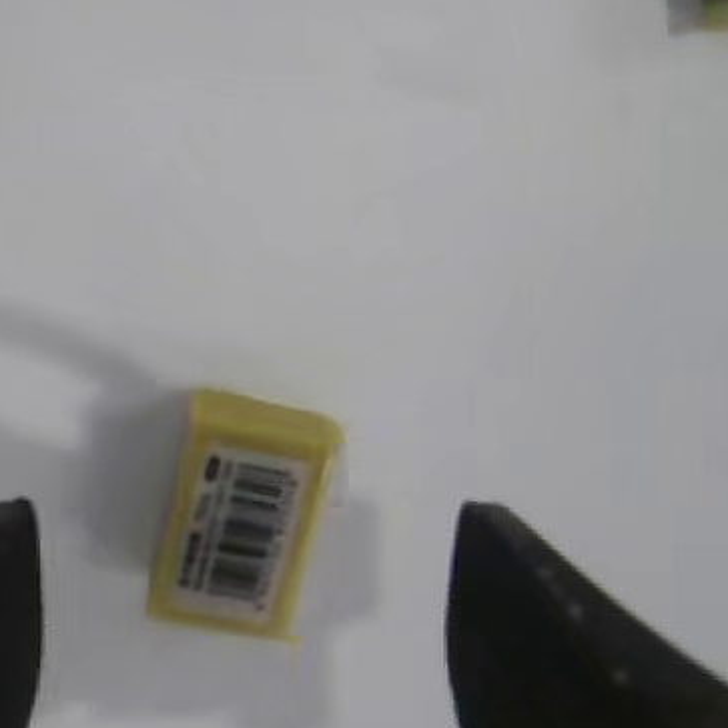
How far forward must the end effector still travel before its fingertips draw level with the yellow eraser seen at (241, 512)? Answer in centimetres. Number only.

2.1

